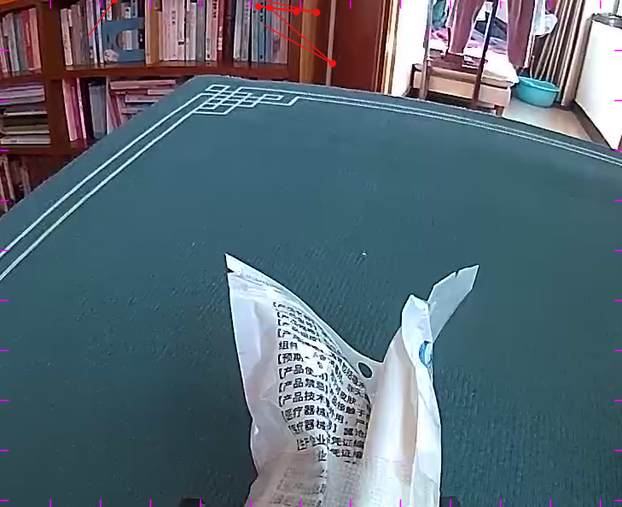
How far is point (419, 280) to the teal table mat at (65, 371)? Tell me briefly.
0.152 meters or so.

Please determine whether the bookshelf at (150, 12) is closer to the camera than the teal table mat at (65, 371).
no

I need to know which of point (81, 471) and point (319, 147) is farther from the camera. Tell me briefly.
Point (319, 147) is deeper.

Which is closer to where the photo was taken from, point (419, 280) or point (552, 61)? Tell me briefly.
Point (419, 280) is nearer.

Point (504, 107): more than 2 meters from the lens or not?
yes

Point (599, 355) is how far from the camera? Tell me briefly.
I'd say 0.194 meters.

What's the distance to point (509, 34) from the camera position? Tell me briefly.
About 2.425 meters from the camera.

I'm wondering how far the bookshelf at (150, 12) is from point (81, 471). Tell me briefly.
About 1.421 meters.

